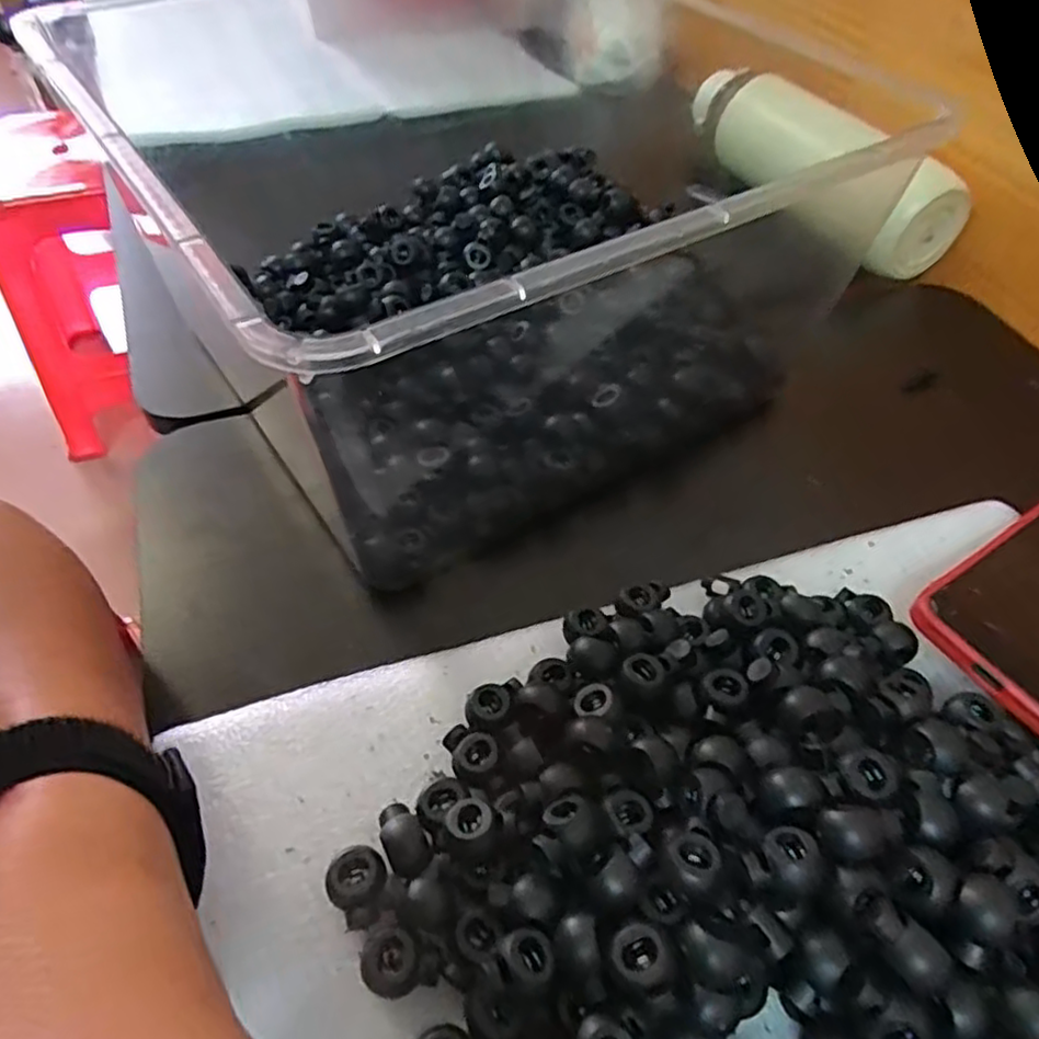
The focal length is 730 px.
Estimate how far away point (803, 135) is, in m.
0.462
